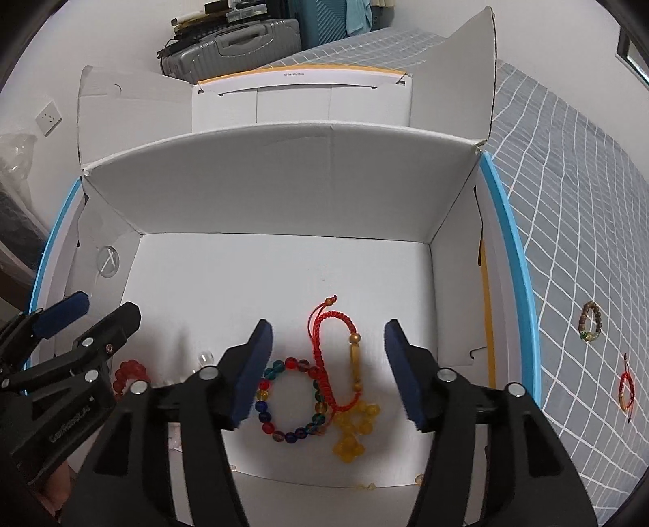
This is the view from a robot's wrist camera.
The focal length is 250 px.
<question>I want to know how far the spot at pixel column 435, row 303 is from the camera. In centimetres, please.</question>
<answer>Roughly 20.1 cm from the viewpoint.</answer>
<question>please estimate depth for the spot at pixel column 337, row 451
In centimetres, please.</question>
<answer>Looks like 15.1 cm.</answer>
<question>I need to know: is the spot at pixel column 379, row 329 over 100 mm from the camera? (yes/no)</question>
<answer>yes</answer>
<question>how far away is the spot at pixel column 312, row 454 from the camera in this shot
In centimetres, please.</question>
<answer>It's about 15.2 cm away.</answer>
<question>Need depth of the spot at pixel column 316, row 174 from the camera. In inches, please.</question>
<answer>Depth: 6.3 in.</answer>
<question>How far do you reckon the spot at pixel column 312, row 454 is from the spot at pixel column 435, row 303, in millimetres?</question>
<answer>Somewhere around 162 mm.</answer>
